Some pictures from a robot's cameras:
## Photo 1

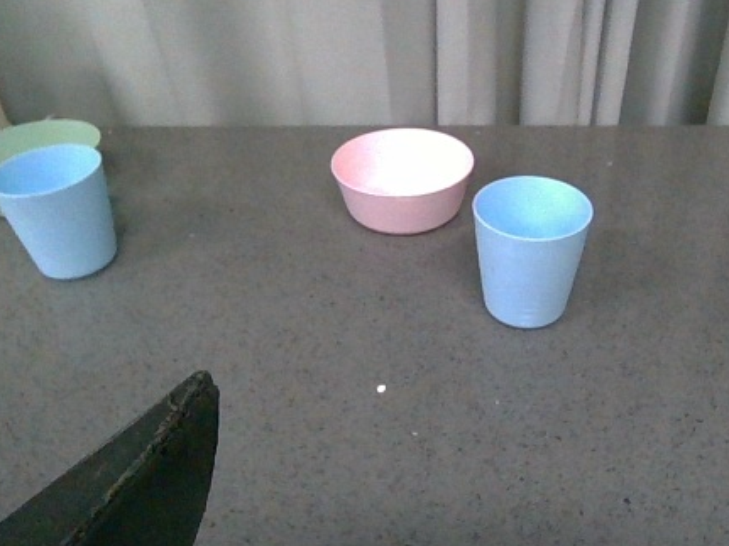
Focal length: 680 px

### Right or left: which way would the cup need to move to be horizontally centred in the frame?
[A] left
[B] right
A

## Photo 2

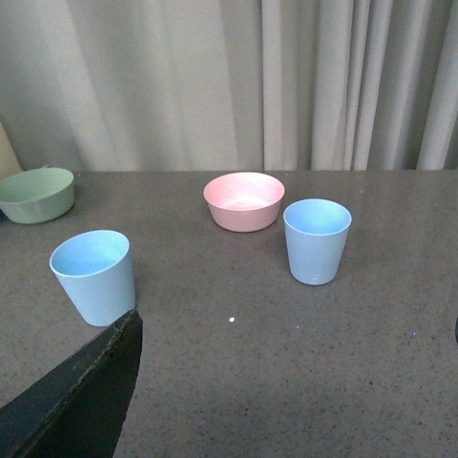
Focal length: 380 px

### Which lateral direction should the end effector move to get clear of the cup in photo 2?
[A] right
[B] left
A

